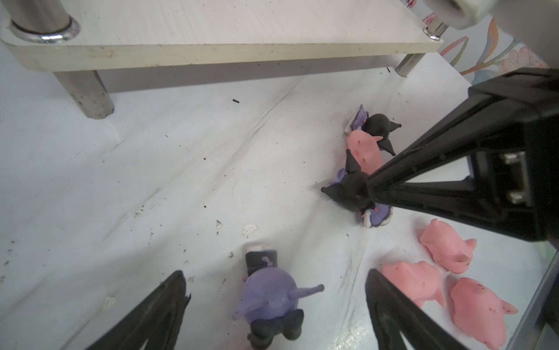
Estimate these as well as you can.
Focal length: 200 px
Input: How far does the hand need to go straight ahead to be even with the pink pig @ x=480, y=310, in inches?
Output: The axial distance from the jaws to the pink pig @ x=480, y=310 is 1.2 inches.
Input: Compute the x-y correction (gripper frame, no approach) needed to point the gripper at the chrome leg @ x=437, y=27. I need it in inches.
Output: The sideways and vertical offset from the gripper's axis to the chrome leg @ x=437, y=27 is 10.1 inches to the right and 5.4 inches up.
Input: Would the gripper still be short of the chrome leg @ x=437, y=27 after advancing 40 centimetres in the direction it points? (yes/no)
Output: No.
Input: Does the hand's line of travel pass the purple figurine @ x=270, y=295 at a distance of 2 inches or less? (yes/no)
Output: Yes.
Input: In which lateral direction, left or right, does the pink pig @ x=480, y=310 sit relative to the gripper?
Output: In the photo, the pink pig @ x=480, y=310 is found to the right of the gripper.
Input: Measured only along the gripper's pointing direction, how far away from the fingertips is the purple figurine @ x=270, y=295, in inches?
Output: The fingertips would come level with the purple figurine @ x=270, y=295 after a forward move of 0.3 inches.
